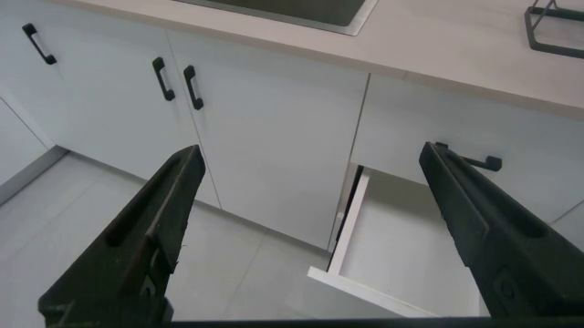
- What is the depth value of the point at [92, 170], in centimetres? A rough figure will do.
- The range from the camera to the point at [92, 170] is 118 cm.
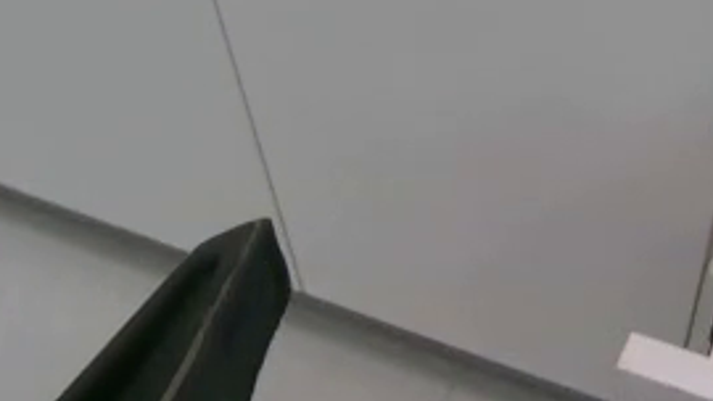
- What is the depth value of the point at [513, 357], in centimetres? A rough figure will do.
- The range from the camera to the point at [513, 357] is 73 cm.
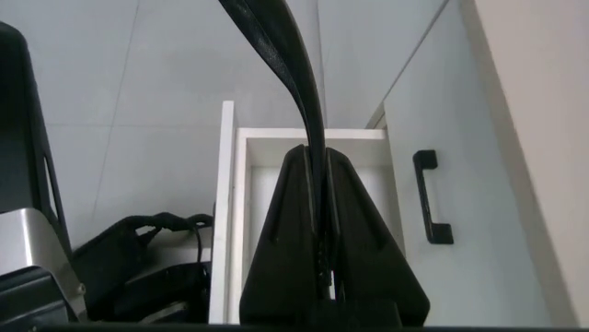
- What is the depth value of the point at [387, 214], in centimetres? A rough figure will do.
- The range from the camera to the point at [387, 214] is 56 cm.
